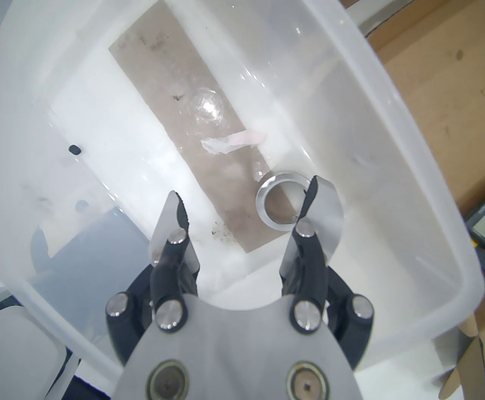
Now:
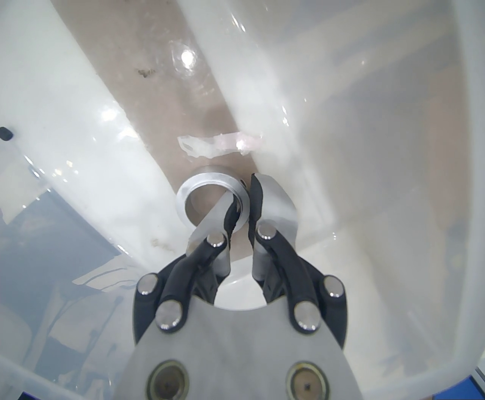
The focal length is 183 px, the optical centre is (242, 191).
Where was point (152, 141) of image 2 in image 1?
[182, 146]
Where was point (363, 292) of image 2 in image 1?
[394, 283]
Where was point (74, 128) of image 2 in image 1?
[127, 142]
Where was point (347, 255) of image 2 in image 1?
[364, 238]
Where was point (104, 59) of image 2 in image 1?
[149, 92]
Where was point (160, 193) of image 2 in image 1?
[189, 188]
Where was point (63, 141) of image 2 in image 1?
[118, 153]
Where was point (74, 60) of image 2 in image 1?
[129, 94]
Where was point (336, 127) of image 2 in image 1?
[323, 115]
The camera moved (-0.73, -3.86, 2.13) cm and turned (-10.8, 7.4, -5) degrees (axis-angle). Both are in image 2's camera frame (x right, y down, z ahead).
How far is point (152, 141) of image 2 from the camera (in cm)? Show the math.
Same point in image 1: (182, 146)
Lens distortion: small
Without the rotation = (182, 146) rotated by (10.8, -7.4, 5) degrees = (155, 96)
Disparity in y = 96 - 141 = -45 px
Pixels from centre = 96 - 191 = -95 px
Depth = (focal length * move down - pixels from centre * move ahead) / disparity = (183 * (-3.86) - (-95) * 2.13) / (-45) = (-706.38 - (-202.35)) / (-45) = -504.03 / (-45) = 11.2 cm
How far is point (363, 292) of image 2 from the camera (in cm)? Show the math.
Same point in image 1: (394, 283)
Lens distortion: too large to triangulate
Depth by eye ~ 18.4 cm
